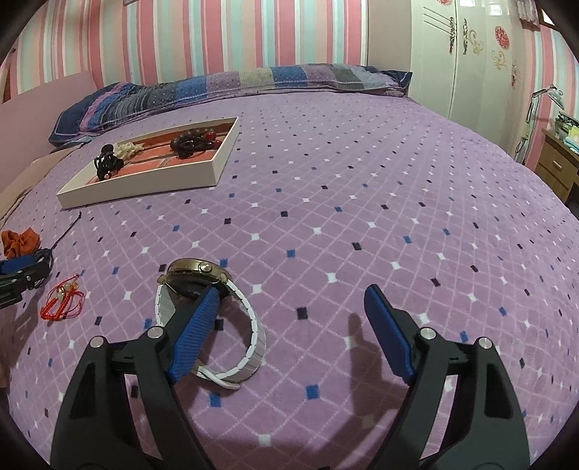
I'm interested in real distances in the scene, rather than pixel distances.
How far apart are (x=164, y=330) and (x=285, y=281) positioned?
0.096 metres

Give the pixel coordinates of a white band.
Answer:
[232,318]

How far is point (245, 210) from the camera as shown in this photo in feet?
0.724

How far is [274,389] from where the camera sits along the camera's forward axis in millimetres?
98

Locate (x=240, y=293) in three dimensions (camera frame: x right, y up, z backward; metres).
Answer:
(-0.026, -0.033, -0.114)

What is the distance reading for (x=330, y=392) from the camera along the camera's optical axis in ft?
0.310

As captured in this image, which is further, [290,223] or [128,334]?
[290,223]

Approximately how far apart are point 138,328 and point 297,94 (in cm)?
102.6

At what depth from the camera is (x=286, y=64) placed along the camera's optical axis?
1.348m

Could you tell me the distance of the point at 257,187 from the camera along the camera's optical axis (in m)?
0.256

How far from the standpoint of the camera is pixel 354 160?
0.316m

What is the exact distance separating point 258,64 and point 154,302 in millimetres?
1754

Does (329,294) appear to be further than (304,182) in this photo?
No

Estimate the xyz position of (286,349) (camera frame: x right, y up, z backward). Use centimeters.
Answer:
(-0.1, -6.9, -11.6)

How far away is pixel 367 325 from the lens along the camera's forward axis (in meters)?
0.124

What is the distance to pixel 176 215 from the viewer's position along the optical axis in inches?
8.57

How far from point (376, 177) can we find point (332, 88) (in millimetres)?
970

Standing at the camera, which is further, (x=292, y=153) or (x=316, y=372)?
(x=292, y=153)
